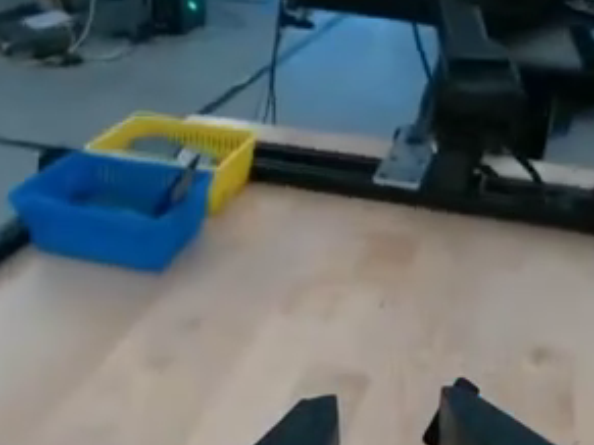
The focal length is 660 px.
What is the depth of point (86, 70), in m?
4.01
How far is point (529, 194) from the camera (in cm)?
69.1
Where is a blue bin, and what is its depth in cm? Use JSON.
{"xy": [99, 217], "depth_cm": 55.2}
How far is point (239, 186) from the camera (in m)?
0.71
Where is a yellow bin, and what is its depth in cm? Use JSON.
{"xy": [221, 141], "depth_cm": 72.8}
